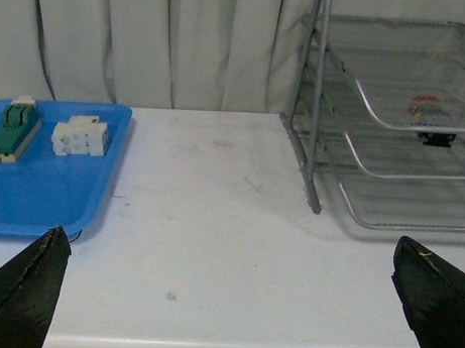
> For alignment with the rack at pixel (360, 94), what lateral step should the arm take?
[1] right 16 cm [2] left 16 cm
[1]
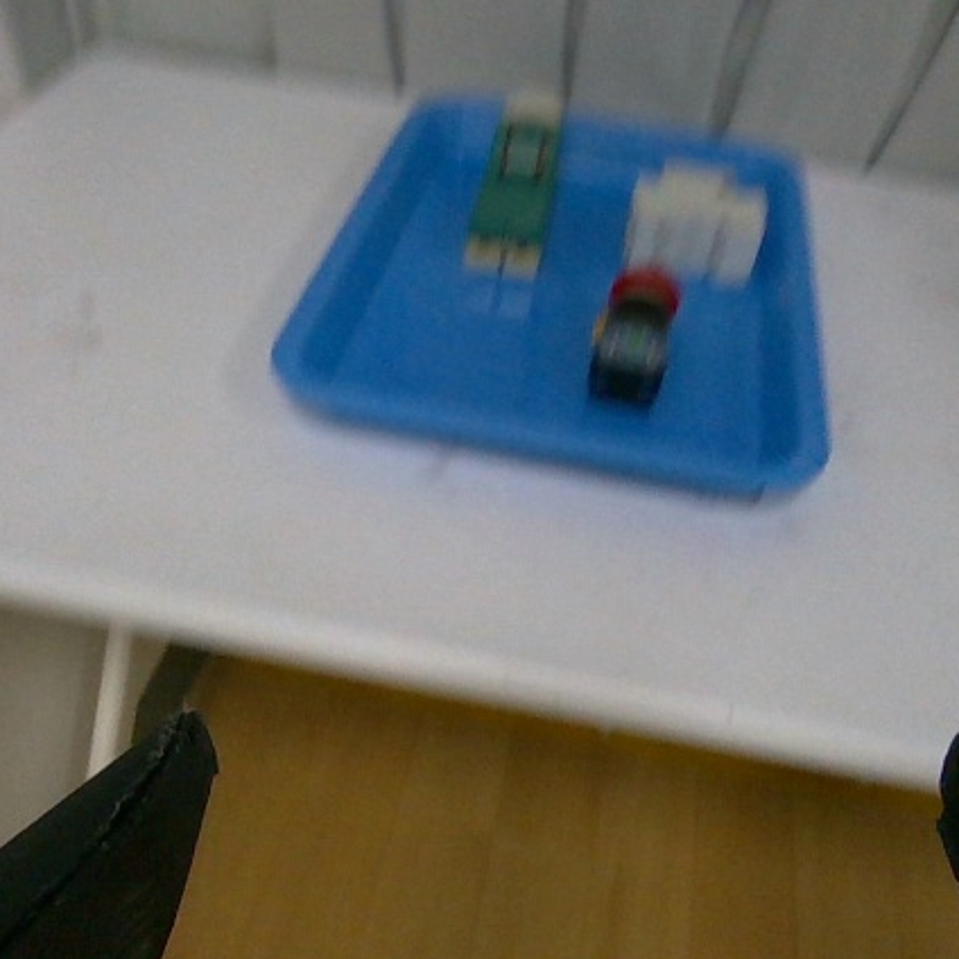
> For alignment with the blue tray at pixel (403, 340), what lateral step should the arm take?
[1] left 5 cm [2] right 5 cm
[1]
